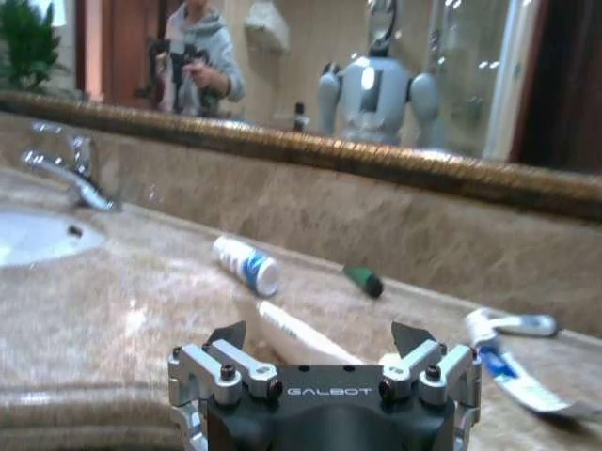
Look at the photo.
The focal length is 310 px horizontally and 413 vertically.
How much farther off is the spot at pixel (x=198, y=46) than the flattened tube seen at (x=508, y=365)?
Depth difference is 1.14 meters.
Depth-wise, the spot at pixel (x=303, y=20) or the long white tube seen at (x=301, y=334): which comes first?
The long white tube seen at (x=301, y=334) is nearer.
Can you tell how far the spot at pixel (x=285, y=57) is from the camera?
Depth: 2.26 meters.
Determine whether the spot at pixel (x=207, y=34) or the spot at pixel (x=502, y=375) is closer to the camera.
The closer one is the spot at pixel (x=502, y=375).
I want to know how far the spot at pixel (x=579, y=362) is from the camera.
Close to 0.37 meters.
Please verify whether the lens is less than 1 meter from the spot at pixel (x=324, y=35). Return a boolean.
False
